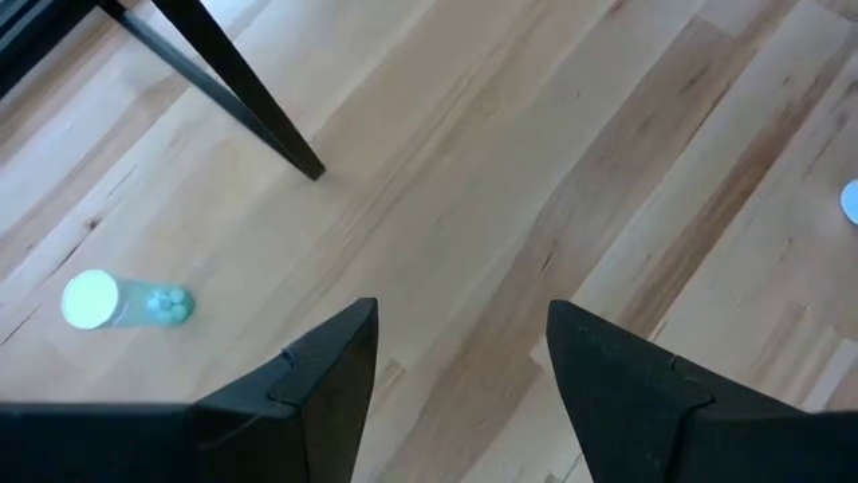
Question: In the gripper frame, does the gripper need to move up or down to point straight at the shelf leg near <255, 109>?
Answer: Move up.

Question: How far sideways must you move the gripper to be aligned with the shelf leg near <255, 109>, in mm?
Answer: I'd say 87 mm left.

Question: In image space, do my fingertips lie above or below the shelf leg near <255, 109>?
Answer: In the camera image, the fingertips are below the shelf leg near <255, 109>.

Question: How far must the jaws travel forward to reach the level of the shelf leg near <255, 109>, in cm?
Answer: Looks like 9.8 cm.

